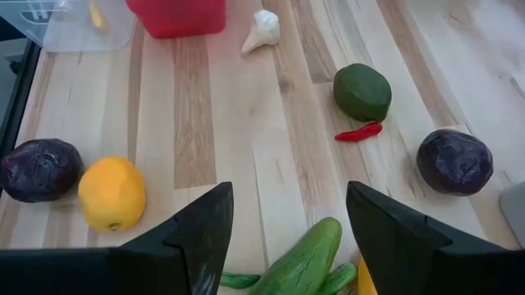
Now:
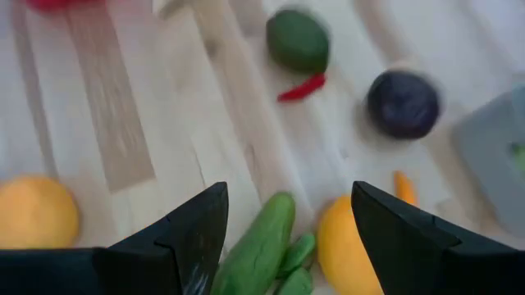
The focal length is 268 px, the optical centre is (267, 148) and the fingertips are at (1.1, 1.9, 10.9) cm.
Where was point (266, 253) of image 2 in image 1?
[310, 269]
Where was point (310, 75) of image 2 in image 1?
[368, 123]
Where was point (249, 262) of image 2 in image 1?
[294, 274]
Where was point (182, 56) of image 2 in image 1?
[258, 89]
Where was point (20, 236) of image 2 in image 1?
[107, 202]
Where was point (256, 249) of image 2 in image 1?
[301, 264]
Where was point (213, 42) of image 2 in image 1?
[286, 82]
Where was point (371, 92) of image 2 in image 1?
[422, 146]
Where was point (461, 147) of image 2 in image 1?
[509, 214]
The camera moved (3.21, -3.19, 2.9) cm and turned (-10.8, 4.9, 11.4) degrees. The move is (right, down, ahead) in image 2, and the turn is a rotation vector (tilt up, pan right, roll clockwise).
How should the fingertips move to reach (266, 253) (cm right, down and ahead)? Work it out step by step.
Match in image 1: (310, 269)
Lens distortion: small
With the camera's turn undone = (310, 269) rotated by (10.8, -4.9, -11.4) degrees = (302, 204)
Parallax in y = 204 − 253 = -49 px
Pixels from centre = 204 − 148 = 56 px
Depth = (focal length × move down − pixels from centre × move ahead) / parallax = (268 × (-3.19) − 56 × 2.9) / (-49) = (-854.92 − 162.4) / (-49) = -1017.32 / (-49) = 20.8 cm
Right of the camera = (x − centre x) × depth / focal length = (266 − 267) × 20.8 / 268 = -0.1 cm
Down from the camera = (y − centre y) × depth / focal length = (253 − 148) × 20.8 / 268 = 8.1 cm
From the fingertips = (right, down, depth) − fingertips = (-0.1, 8.1, 20.8) − (1.1, 1.9, 10.9) = (-1.2, 6.2, 9.9) cm
Between the fingers? no
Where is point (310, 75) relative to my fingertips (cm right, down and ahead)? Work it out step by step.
Match in image 1: (368, 123)
Lens distortion: small
With the camera's turn undone = (368, 123) rotated by (10.8, -4.9, -11.4) degrees = (334, 54)
Parallax in x = 334 − 310 = 24 px
Pixels from centre = 334 − 267 = 67 px
Depth = (focal length × move right − pixels from centre × move ahead) / parallax = (268 × 3.21 − 67 × 2.9) / 24 = (860.28 − 194.3) / 24 = 665.98 / 24 = 27.7 cm
Right of the camera = (x − centre x) × depth / focal length = (310 − 267) × 27.7 / 268 = 4.4 cm
Down from the camera = (y − centre y) × depth / focal length = (75 − 148) × 27.7 / 268 = -7.5 cm
From the fingertips = (right, down, depth) − fingertips = (4.4, -7.5, 27.7) − (1.1, 1.9, 10.9) = (3.3, -9.4, 16.8) cm
Between the fingers? no
